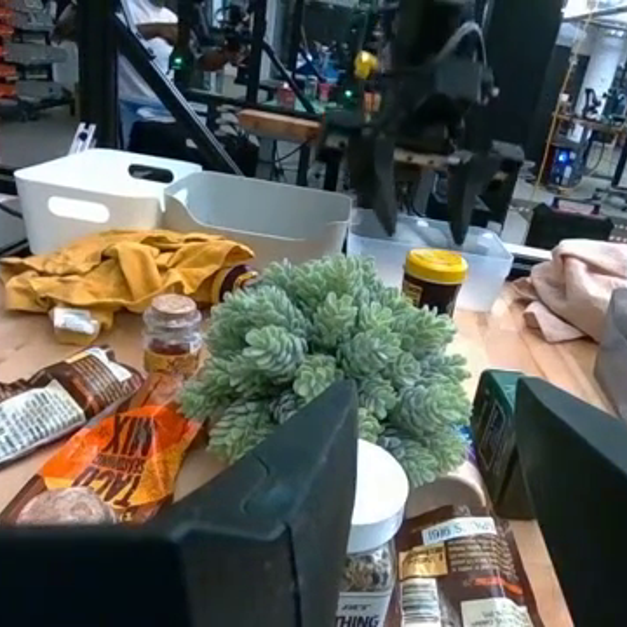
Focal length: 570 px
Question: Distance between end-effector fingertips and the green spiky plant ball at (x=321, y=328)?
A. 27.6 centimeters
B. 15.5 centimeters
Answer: B

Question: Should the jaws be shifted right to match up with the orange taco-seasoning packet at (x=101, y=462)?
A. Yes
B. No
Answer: B

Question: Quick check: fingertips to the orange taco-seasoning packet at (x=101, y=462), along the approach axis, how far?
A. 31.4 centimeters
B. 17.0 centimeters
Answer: B

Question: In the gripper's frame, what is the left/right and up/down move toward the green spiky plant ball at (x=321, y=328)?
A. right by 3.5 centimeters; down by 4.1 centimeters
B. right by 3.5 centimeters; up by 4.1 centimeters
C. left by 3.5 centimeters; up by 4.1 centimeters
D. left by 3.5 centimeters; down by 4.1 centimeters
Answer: D

